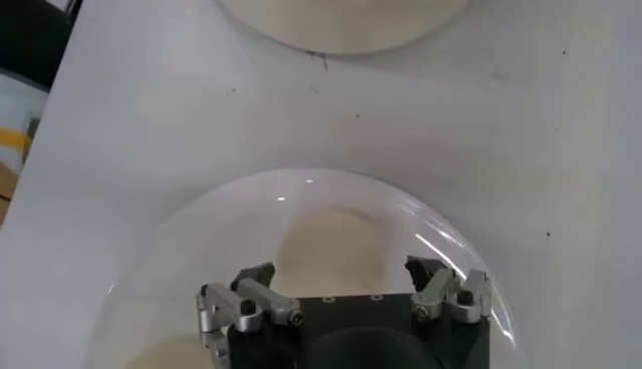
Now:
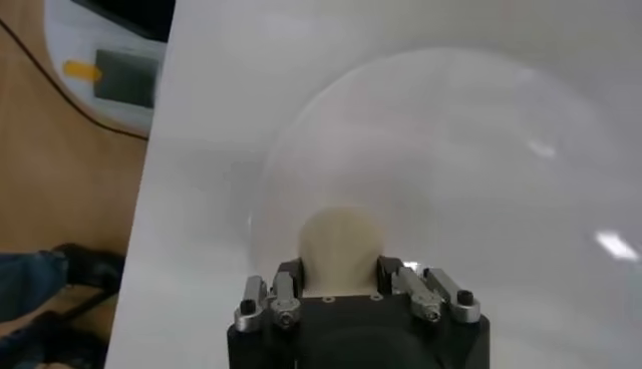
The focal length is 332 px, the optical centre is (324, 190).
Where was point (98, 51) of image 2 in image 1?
[33, 118]
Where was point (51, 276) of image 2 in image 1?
out of view
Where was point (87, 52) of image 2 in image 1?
[20, 118]
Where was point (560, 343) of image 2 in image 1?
out of view
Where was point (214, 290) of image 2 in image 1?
out of view
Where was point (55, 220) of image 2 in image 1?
out of view
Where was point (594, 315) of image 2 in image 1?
out of view
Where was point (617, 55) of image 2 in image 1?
[494, 165]
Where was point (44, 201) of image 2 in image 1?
out of view
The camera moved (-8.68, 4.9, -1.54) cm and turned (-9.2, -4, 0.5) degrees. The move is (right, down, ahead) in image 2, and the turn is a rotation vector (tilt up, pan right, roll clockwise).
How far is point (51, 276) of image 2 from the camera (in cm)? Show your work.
Match in image 1: out of view, so can't triangulate
Depth ≈ 90.2 cm
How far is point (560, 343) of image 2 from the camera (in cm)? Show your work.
Match in image 1: out of view, so can't triangulate
Depth ≈ 28.2 cm
